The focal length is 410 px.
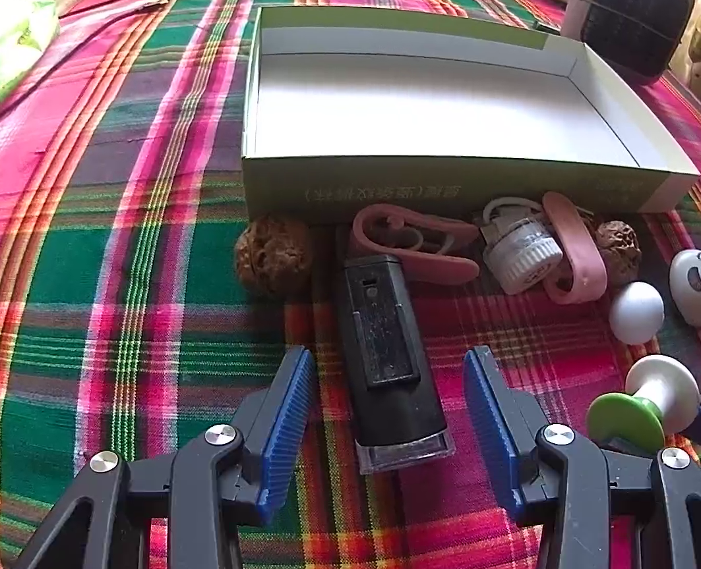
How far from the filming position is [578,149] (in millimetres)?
206

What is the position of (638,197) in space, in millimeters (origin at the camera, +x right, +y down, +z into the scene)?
(149, -43, 170)

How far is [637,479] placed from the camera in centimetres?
6.2

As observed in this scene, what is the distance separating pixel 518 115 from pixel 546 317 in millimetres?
137

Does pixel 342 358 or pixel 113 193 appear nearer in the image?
pixel 342 358

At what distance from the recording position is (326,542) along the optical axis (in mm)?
102

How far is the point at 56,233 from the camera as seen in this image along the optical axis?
146 millimetres

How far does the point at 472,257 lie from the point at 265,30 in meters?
0.18

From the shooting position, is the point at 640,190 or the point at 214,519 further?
the point at 640,190

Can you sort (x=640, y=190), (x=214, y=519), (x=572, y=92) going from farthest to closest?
1. (x=572, y=92)
2. (x=640, y=190)
3. (x=214, y=519)

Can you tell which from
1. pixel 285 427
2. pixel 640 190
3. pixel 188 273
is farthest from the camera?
pixel 640 190

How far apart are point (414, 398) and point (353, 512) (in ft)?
0.14

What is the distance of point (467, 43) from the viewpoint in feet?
0.76

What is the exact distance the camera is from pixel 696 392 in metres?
0.10

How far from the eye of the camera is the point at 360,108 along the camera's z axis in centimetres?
20.0

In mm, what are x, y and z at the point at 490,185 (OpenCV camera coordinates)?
(55, -39, 149)

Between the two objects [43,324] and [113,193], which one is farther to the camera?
[113,193]

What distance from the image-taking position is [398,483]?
113mm

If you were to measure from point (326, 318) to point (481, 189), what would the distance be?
7.7 cm

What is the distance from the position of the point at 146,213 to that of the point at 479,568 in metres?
0.18

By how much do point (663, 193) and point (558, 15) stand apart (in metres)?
0.36

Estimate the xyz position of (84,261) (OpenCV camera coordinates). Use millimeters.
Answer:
(-109, -7, 141)

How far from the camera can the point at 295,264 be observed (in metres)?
0.12
